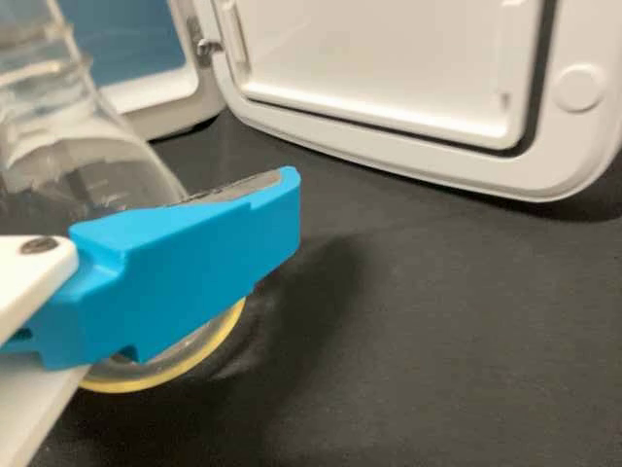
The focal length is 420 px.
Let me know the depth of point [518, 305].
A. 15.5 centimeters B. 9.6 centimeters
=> A
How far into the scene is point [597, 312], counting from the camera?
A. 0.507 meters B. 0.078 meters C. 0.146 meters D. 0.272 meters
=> C
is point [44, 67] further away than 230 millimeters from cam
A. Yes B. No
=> B
